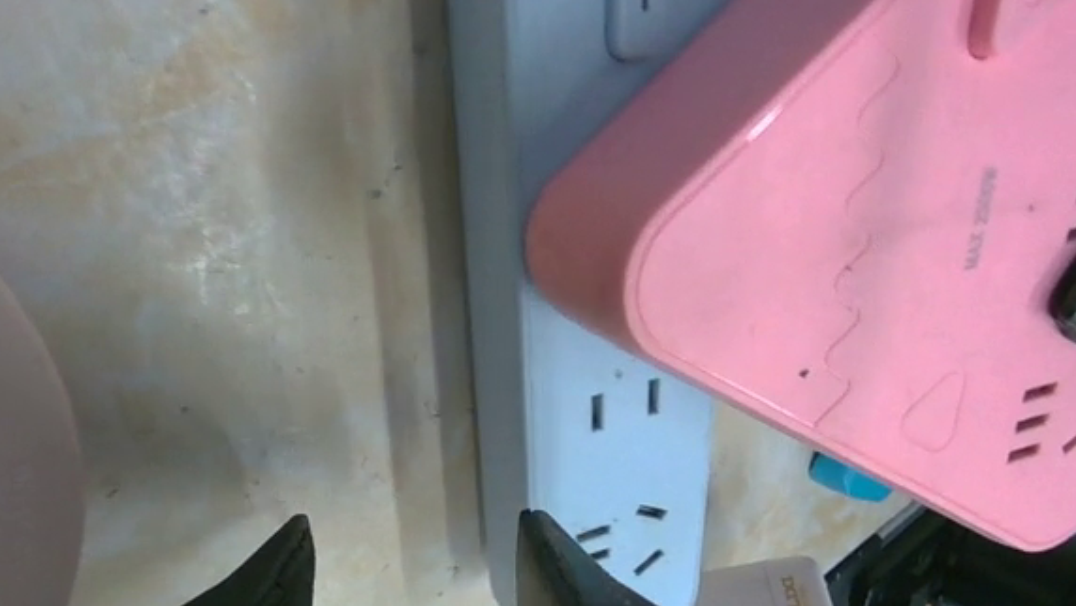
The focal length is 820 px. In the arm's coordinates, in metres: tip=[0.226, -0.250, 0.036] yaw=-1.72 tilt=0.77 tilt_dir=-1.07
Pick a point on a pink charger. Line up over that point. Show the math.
Pink charger: pixel (813, 228)
Where the gripper would land: (341, 475)
Offset right in the picture ≈ 0.046 m
Offset up in the picture ≈ 0.056 m
Picture right, in the arm's axes = (cos(yaw), sin(yaw)) = (cos(-1.72), sin(-1.72)) = (-0.149, -0.989)
Picture up, in the arm's axes = (-sin(yaw), cos(yaw)) = (0.989, -0.149)
Move = offset right · picture right + offset up · picture up = 0.046 · (-0.149, -0.989) + 0.056 · (0.989, -0.149) = (0.049, -0.054) m
New position = tip + move = (0.226, -0.250) + (0.049, -0.054) = (0.275, -0.304) m
Distance to move = √(0.049² + (-0.054)²) = 0.073 m
Lined up already (within 0.02 m)? 0.073 ≥ 0.02, so no
